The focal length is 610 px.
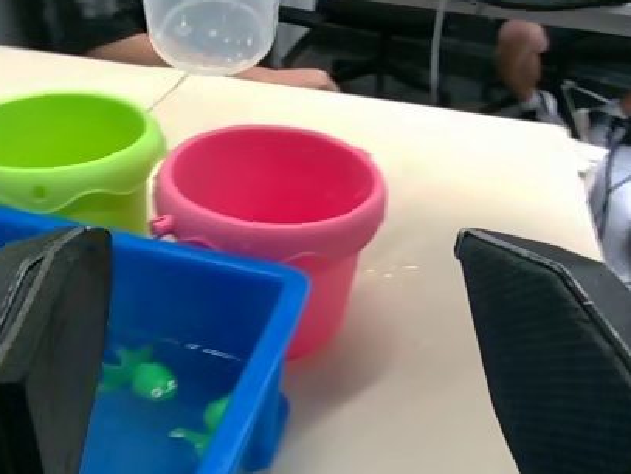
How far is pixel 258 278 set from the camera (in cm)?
26.4

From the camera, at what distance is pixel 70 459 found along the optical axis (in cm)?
6.7

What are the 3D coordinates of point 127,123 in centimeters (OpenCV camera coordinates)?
(-11.5, -7.0, 36.2)

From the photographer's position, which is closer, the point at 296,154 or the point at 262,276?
the point at 262,276

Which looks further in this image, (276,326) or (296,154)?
(296,154)

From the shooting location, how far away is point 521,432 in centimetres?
8.1

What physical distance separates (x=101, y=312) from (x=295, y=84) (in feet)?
2.727

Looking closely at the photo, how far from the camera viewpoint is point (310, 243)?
0.920 feet

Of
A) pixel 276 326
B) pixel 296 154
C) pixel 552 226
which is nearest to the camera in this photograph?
pixel 276 326

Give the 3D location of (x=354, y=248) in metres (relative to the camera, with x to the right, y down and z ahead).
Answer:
(0.018, 0.006, 0.297)

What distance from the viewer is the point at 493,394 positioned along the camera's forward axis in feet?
0.293

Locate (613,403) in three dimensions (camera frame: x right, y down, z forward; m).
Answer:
(0.031, 0.017, 0.064)

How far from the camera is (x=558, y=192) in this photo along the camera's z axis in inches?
21.12

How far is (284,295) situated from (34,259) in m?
0.183

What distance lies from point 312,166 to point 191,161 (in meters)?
0.071

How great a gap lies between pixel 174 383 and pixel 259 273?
7.4cm

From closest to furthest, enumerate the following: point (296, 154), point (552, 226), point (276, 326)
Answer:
point (276, 326) < point (296, 154) < point (552, 226)

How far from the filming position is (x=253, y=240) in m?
0.273

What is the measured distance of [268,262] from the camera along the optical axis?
0.272 meters

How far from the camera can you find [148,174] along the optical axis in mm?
326

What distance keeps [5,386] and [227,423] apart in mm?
147

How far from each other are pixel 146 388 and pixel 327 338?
0.106m
